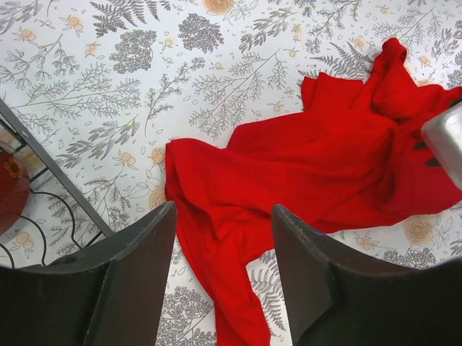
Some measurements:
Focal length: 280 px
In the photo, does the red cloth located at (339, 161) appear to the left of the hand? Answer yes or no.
No
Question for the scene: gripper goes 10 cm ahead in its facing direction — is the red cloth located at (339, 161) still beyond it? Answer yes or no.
Yes
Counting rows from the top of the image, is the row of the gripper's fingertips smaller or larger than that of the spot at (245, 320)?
Smaller
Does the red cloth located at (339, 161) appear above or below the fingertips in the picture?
Above
